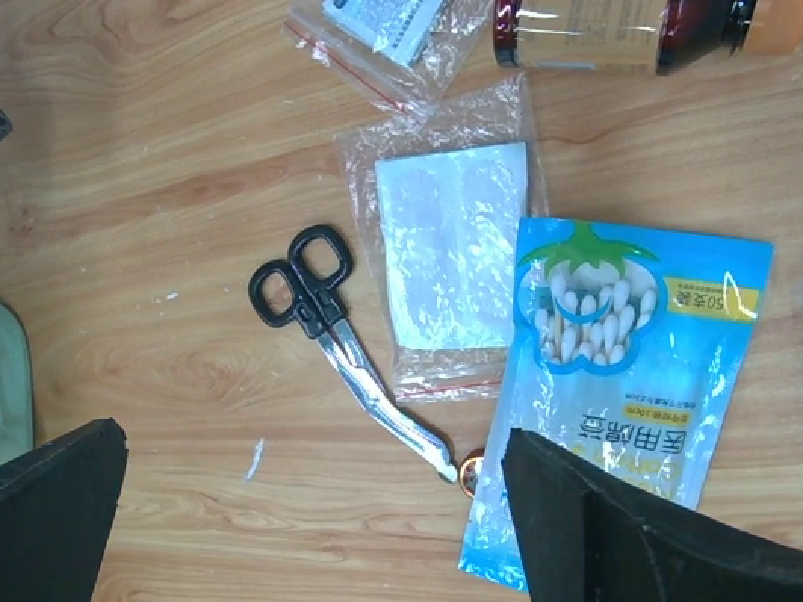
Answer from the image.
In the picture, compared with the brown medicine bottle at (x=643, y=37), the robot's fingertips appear lower.
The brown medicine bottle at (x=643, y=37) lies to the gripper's right.
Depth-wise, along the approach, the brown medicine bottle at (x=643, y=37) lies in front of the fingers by 5.6 inches.
